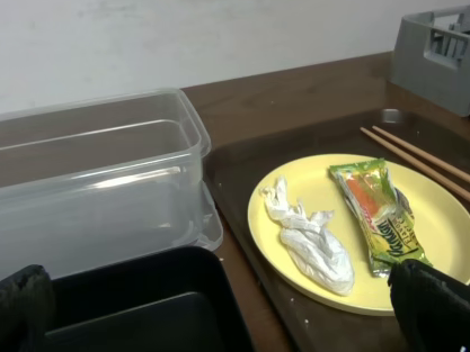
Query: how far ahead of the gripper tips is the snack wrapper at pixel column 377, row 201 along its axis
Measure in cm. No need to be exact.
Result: around 22cm
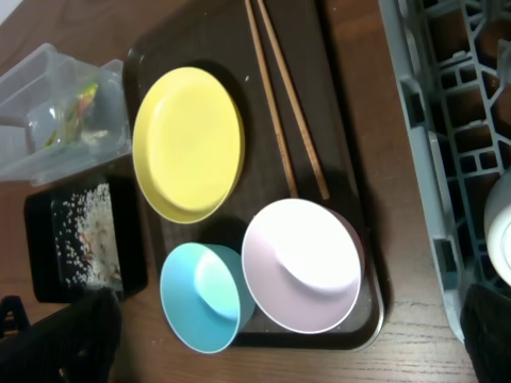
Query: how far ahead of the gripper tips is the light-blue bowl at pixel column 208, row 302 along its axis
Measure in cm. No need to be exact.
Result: around 26cm
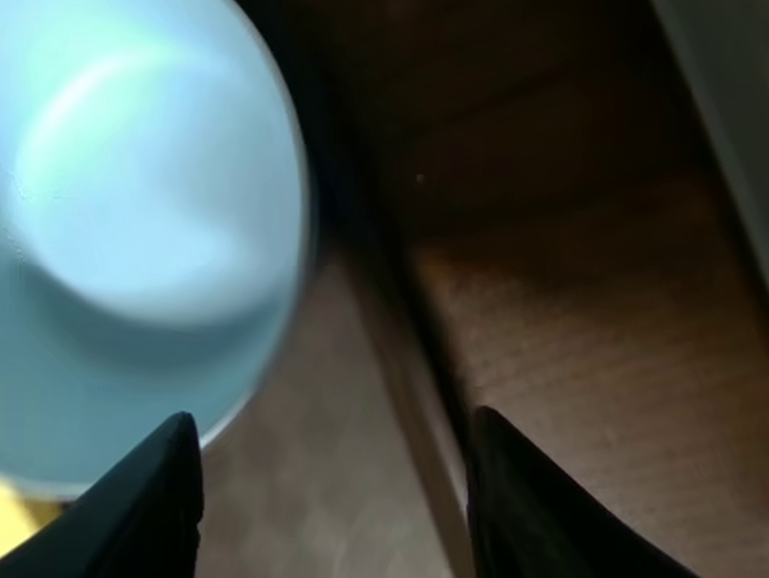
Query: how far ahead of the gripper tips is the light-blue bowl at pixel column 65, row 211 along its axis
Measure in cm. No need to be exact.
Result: around 9cm
